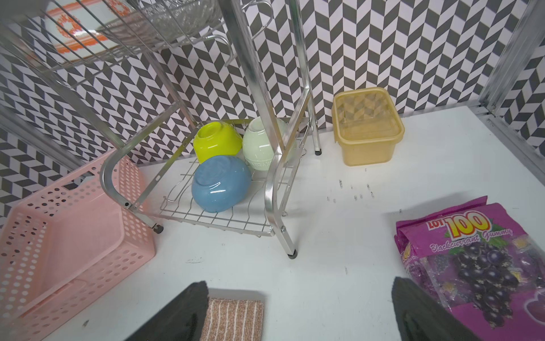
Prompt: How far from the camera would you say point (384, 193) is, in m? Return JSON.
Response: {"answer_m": 0.348}

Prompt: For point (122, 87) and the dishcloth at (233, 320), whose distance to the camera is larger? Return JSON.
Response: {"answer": "point (122, 87)"}

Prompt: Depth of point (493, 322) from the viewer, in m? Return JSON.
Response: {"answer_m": 0.182}

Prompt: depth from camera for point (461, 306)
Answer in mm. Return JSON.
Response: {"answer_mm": 197}

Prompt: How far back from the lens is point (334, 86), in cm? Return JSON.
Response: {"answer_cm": 43.7}

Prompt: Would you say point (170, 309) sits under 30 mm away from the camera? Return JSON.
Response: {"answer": false}

